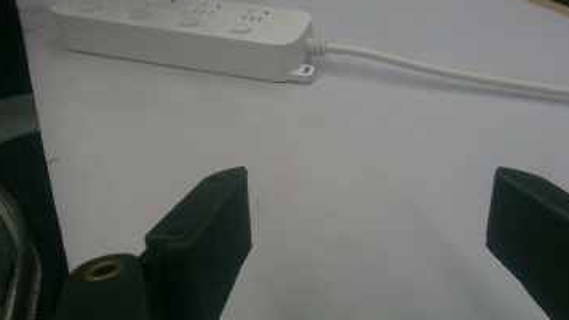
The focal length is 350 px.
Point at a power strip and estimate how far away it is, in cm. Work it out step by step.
Location: (235, 39)
Edges: (55, 15), (304, 48)
Apparent size = sqrt((304 - 55)**2 + (48 - 15)**2) = 251 px
True size ~ 19.6 cm
Distance from the camera = focal length * true size / apparent size = 350 * 19.6 / 251 = 27.3 cm
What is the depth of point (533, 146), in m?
0.228
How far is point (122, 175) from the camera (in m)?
0.190
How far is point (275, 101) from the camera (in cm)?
24.8
